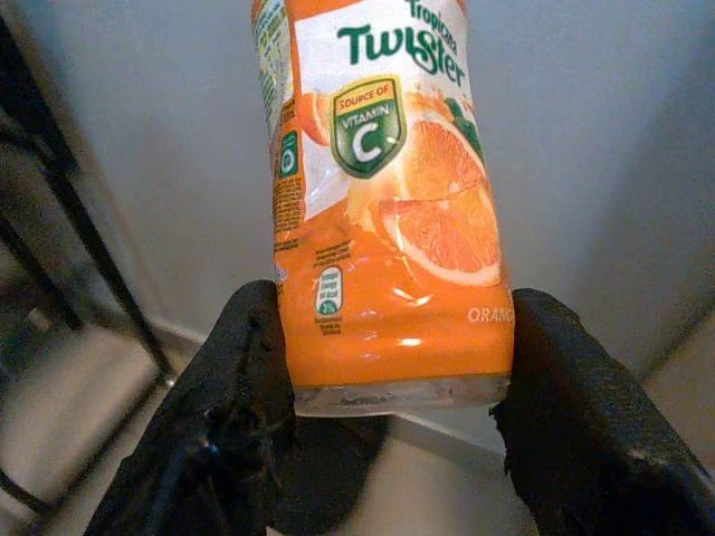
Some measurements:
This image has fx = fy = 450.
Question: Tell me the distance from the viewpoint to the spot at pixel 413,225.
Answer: Roughly 79 millimetres.

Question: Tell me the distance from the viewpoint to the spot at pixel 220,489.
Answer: Roughly 60 millimetres.

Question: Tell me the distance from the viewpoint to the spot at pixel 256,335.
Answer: Roughly 76 millimetres.

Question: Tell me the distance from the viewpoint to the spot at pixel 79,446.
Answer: Roughly 806 millimetres.

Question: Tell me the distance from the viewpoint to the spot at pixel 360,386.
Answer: Roughly 76 millimetres.

